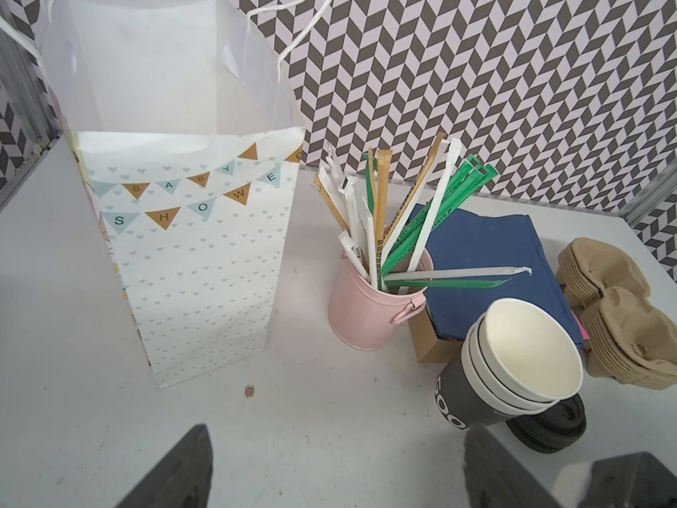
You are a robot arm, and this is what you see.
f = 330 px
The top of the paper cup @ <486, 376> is 124 mm above the table.
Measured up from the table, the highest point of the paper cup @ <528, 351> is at 147 mm.
